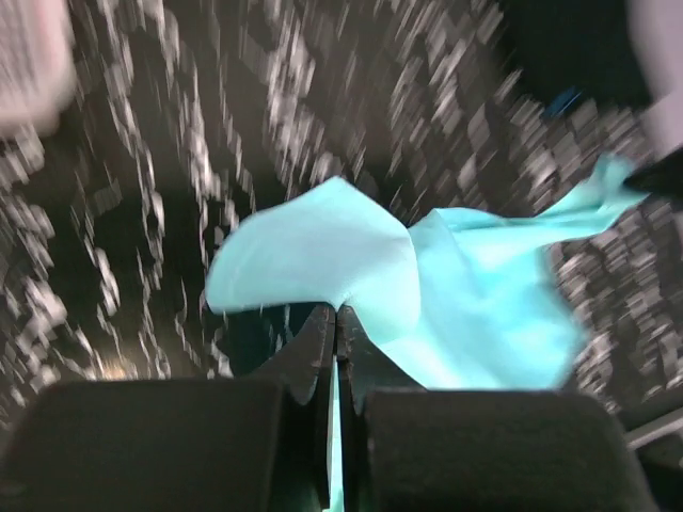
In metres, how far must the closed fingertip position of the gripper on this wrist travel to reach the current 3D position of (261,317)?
0.314

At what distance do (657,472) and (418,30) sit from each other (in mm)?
689

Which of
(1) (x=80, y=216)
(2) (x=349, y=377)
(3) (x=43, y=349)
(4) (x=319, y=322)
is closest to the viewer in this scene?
(2) (x=349, y=377)

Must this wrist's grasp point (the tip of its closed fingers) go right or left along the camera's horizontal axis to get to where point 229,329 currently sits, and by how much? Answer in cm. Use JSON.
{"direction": "left", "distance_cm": 11.7}

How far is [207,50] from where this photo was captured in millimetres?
489

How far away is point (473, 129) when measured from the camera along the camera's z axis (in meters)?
0.592

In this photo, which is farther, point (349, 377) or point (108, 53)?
point (108, 53)

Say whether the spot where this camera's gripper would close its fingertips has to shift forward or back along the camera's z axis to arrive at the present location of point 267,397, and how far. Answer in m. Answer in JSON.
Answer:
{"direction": "back", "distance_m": 0.113}

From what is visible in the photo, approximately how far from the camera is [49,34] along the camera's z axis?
0.431 meters

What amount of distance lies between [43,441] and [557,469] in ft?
0.127

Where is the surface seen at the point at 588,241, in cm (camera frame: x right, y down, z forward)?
(36.8, -2.8, 61.9)

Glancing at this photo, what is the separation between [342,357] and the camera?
0.094 metres

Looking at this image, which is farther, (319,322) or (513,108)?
(513,108)

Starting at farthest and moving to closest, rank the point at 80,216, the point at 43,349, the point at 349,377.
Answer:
1. the point at 80,216
2. the point at 43,349
3. the point at 349,377

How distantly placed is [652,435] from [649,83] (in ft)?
1.882

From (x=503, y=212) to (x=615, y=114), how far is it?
309 mm

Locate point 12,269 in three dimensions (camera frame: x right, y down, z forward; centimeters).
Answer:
(-30.9, 0.9, 38.5)

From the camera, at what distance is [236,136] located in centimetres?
47.9

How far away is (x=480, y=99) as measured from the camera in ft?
1.994

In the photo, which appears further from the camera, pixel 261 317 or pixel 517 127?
pixel 517 127

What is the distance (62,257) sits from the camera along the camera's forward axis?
39.9cm

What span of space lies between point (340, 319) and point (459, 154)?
1.664 feet

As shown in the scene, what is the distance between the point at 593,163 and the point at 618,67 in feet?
0.654

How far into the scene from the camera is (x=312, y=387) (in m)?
0.074

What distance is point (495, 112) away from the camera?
2.009 feet

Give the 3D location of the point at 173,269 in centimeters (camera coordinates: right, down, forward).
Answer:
(-17.6, 1.0, 42.9)

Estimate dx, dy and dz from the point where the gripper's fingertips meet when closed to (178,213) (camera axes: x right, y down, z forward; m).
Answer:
(-0.173, -0.068, 0.293)
